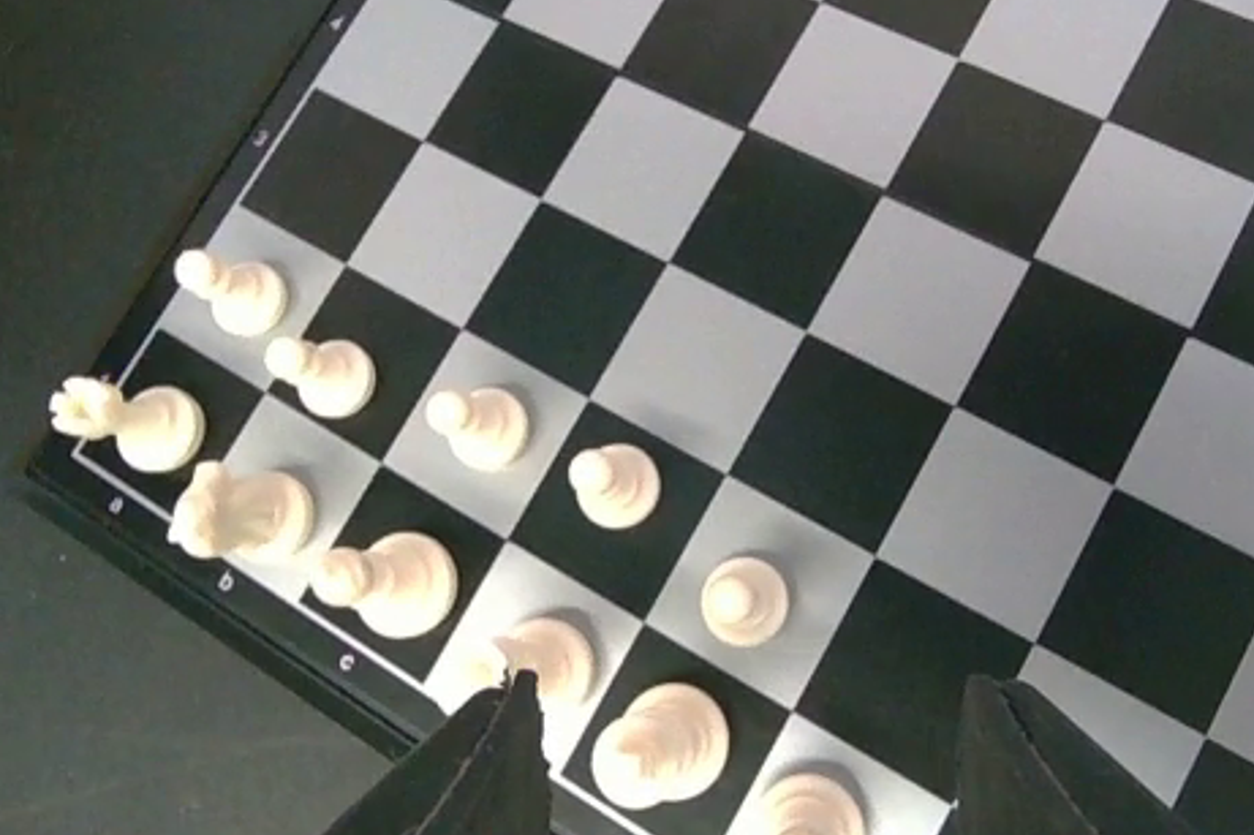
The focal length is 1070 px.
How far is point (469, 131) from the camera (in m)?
0.229
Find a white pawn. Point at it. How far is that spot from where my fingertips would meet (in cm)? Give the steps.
Where the fingertips would meet: pixel (751, 743), depth ≈ 9.6 cm
White pawn: pixel (246, 289), depth ≈ 21.7 cm
Forward = object depth − fingertip depth = 21.7 − 9.6 = 12.1 cm
Right of the fingertips ≈ -10.0 cm
Down from the fingertips ≈ -5.0 cm
Distance = √(forward² + right² + down²) = √(12.1² + (-10.0)² + (-5.0)²) = 16.5 cm
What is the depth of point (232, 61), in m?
0.262
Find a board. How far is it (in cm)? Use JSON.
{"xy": [1032, 145], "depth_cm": 20.8}
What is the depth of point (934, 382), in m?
0.200
